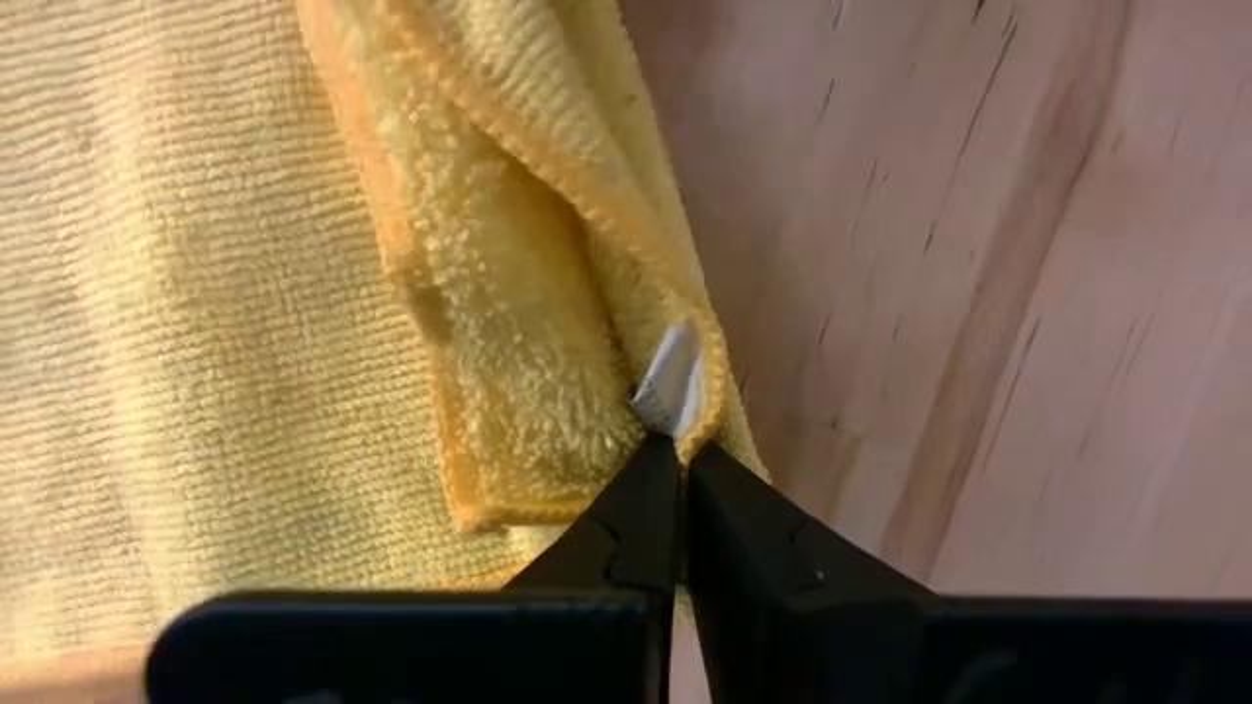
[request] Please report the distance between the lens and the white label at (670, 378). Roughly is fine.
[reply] 4 inches from the camera.
